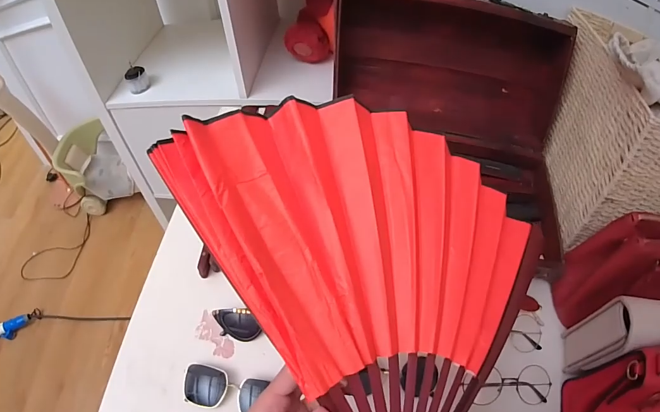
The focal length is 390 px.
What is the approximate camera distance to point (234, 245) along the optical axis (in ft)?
0.73

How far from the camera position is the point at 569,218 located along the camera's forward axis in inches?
20.67

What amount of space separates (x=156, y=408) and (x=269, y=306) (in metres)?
0.32

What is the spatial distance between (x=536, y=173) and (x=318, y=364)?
1.812ft

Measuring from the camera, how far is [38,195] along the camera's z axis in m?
1.50

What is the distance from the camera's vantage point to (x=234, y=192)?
0.769ft

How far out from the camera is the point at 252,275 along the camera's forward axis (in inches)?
8.69

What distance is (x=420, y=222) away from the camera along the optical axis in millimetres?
312

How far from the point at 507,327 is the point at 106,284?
136.9 cm

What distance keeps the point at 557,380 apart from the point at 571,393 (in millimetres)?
34

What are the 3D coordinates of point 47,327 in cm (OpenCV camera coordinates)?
(-105.5, 46.3, 112.2)

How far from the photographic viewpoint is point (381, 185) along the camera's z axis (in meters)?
0.30

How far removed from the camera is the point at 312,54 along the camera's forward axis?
29.84 inches

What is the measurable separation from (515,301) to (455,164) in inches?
5.70

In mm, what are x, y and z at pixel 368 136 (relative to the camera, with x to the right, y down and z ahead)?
(31, -53, 298)

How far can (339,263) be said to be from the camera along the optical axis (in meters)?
0.25

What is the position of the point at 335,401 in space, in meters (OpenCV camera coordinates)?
(0.007, 0.125, 0.228)
